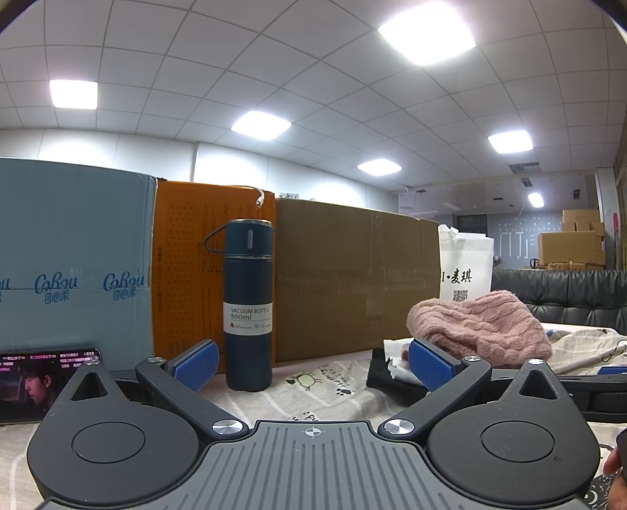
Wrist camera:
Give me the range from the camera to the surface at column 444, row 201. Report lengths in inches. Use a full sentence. The surface at column 444, row 201 is at a depth of 220.0 inches.
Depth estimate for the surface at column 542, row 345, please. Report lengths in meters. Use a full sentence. The surface at column 542, row 345 has a depth from the camera of 0.281 meters.
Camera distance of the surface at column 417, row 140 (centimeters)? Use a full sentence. From the viewpoint of this photo, the surface at column 417, row 140 is 345.9 centimeters away.
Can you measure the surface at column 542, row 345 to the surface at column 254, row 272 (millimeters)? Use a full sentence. The 3D distance between the surface at column 542, row 345 and the surface at column 254, row 272 comes to 385 millimeters.
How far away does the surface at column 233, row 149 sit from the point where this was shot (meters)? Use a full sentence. The surface at column 233, row 149 has a depth from the camera of 3.862 meters.
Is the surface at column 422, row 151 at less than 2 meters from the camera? No.
